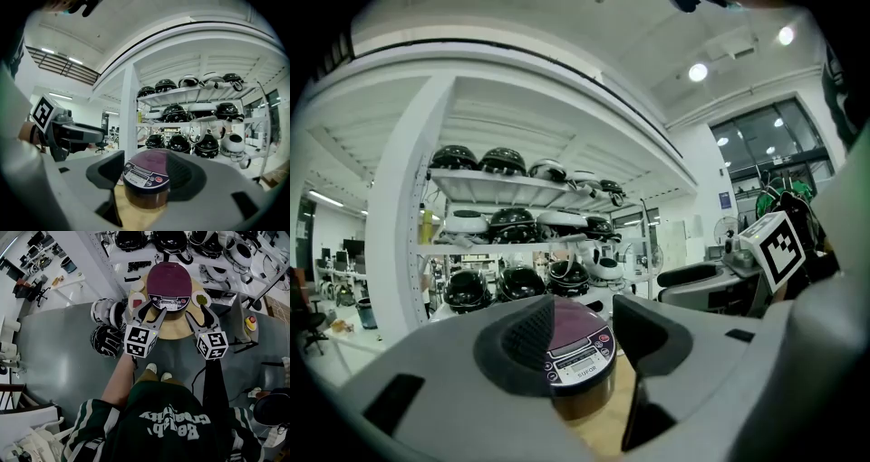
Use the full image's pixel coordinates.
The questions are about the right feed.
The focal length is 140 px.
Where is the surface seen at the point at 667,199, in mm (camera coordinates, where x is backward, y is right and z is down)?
(-4103, 2868, -977)

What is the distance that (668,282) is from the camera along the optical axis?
0.199 metres

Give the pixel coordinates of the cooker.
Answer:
[580, 356]

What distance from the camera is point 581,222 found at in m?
0.948

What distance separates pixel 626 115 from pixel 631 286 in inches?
76.84

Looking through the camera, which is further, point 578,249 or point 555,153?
point 555,153

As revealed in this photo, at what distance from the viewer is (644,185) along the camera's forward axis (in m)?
3.371

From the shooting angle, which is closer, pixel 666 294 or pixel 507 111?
pixel 666 294

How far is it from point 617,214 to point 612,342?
20.239 ft

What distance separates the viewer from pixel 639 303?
95 mm

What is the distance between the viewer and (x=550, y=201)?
1.314 meters

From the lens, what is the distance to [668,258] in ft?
12.171

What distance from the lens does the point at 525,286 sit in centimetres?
81.1

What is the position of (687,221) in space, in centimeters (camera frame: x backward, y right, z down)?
(-343.8, 309.9, -21.7)

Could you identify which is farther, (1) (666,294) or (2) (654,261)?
(2) (654,261)

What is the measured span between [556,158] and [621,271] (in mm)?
2031

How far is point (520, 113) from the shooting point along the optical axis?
1.202m

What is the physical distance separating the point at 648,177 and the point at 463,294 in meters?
3.618
